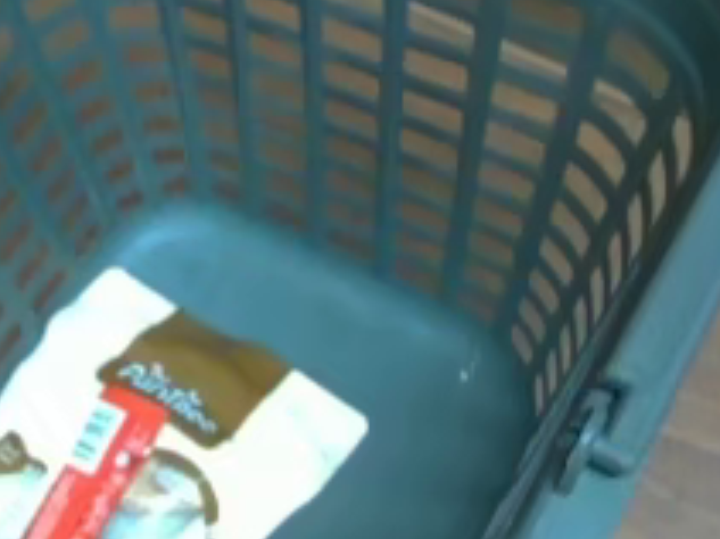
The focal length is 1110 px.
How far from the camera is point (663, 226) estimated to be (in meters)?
0.302

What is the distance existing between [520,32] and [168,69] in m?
0.178

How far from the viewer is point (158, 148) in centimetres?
53.3

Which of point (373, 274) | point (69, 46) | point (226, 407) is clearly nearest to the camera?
point (69, 46)

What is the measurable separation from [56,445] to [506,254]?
217mm

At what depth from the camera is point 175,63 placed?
1.588 ft

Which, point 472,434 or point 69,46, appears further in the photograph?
point 472,434

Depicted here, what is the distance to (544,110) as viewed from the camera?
47.2cm

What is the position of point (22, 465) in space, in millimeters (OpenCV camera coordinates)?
(-155, 90, 491)

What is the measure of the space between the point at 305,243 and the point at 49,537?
18.8 centimetres

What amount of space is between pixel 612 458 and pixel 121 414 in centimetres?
29.1

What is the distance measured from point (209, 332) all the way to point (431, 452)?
118mm

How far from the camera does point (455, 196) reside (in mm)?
466

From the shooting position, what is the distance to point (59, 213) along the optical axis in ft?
1.683

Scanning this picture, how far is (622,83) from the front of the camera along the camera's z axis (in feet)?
1.187

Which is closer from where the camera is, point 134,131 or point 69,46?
point 69,46

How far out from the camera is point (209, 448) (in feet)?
1.602

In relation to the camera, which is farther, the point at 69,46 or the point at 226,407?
the point at 226,407

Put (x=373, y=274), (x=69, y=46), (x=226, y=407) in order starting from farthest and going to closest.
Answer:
1. (x=373, y=274)
2. (x=226, y=407)
3. (x=69, y=46)

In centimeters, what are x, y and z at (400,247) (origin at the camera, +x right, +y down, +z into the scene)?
(1.6, -1.0, 51.6)

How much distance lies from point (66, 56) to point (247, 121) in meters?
0.086

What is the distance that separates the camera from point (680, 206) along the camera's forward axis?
0.981ft

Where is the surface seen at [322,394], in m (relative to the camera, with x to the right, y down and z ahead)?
(-0.019, 0.057, 0.520)
